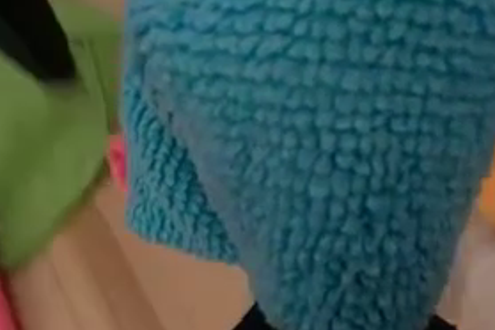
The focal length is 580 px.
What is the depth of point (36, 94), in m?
0.397
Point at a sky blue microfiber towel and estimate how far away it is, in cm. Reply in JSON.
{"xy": [325, 27], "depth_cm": 6.4}
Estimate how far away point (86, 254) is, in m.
0.378
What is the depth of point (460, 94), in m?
0.066
